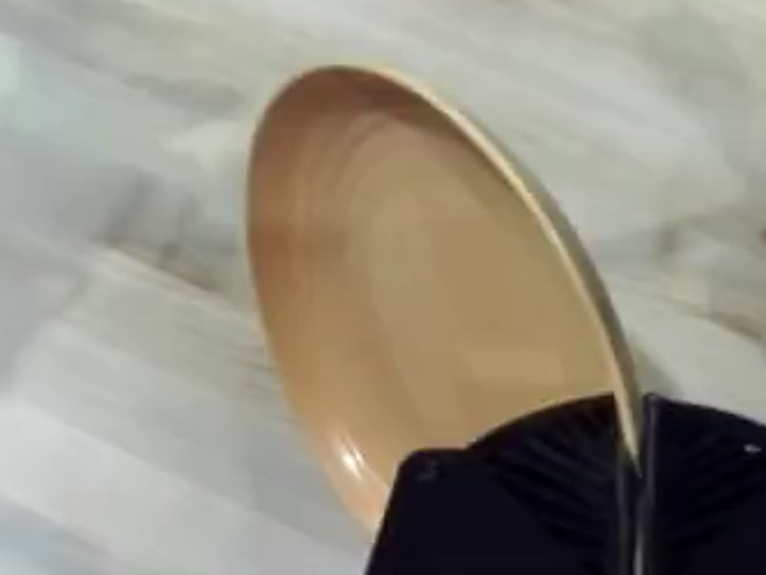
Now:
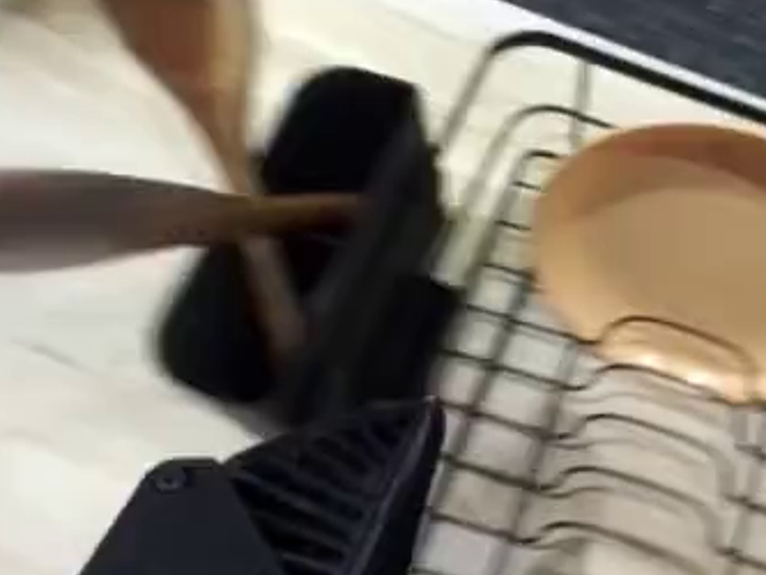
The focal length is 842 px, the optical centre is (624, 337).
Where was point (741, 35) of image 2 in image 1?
out of view
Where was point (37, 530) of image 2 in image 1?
hidden
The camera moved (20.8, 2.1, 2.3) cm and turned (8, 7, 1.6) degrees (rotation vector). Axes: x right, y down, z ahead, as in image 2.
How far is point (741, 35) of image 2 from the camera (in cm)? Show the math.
In image 1: out of view, so can't triangulate
Depth by eye ≈ 168.1 cm
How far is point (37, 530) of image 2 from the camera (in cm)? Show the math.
In image 1: hidden, so can't triangulate
Depth by eye ≈ 39.8 cm
